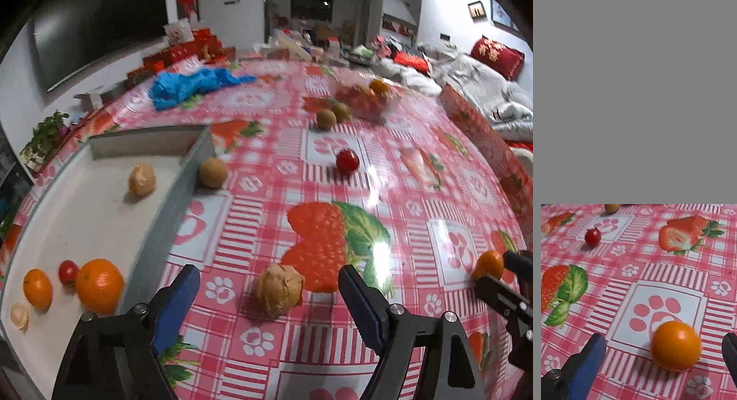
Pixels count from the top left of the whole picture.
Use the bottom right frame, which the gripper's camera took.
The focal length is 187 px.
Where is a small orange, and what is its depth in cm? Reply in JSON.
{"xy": [676, 345], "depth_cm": 11.2}
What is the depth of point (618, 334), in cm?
15.4
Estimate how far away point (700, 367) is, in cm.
13.2
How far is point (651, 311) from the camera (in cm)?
16.6
